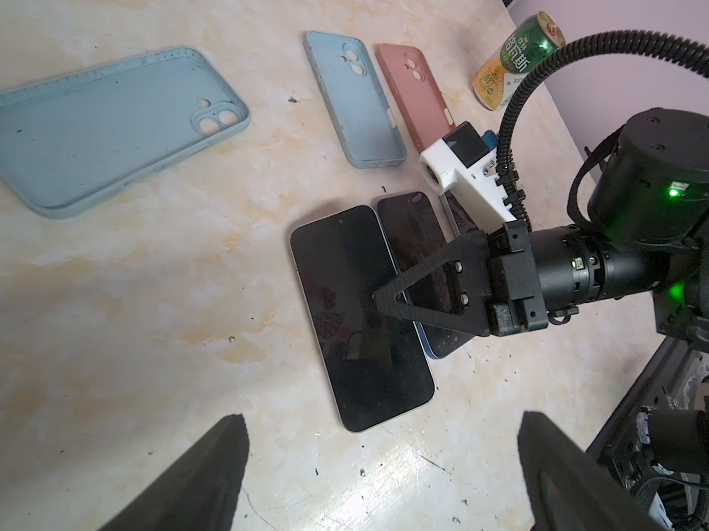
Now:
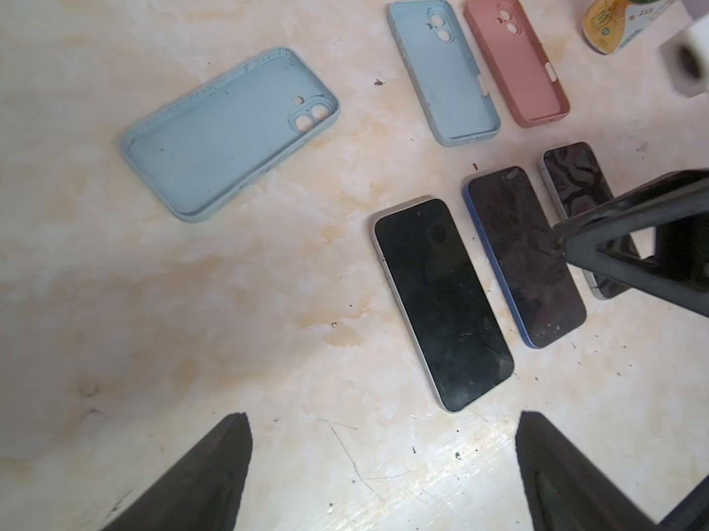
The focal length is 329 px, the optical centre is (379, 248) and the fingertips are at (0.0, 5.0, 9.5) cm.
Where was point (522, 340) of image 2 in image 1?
[425, 351]
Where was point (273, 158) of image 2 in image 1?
[169, 157]
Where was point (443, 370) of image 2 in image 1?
[350, 384]
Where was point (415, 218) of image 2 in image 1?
[337, 226]
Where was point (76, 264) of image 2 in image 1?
out of view
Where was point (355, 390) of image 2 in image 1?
[253, 411]
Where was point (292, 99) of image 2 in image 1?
[197, 100]
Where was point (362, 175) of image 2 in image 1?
[271, 186]
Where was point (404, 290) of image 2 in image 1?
[314, 302]
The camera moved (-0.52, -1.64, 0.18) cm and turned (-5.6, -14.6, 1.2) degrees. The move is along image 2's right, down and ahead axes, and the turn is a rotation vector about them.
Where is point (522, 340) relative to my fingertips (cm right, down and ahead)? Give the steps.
Match in image 1: (425, 351)
Lens distortion: small, but non-square pixels can throw off triangulation
Estimated depth ≈ 27.6 cm
Right of the camera ≈ 11.9 cm
Down from the camera ≈ 7.3 cm
Offset = (right, down, depth) − fingertips = (11.9, 7.3, 27.6) − (0.0, 5.0, 9.5) = (11.9, 2.3, 18.1) cm
Would the fingertips close on that exact spot? no
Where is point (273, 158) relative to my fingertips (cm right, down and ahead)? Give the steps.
Match in image 1: (169, 157)
Lens distortion: small
With the camera's turn undone = (169, 157) rotated by (5.6, 14.6, -1.2) degrees = (266, 137)
Disparity in y = 137 − 158 = -21 px
Pixels from centre = 137 − 248 = -111 px
Depth = (focal length × move down − pixels from centre × move ahead) ÷ disparity = (329 × (-1.64) − (-111) × 0.18) ÷ (-21) = (-539.56 − (-19.98)) ÷ (-21) = -519.58 ÷ (-21) = 24.7 cm
Right of the camera ≈ -8.0 cm
Down from the camera ≈ -6.3 cm
Offset = (right, down, depth) − fingertips = (-8.0, -6.3, 24.7) − (0.0, 5.0, 9.5) = (-8.0, -11.3, 15.2) cm
Would the fingertips close on that exact spot? no
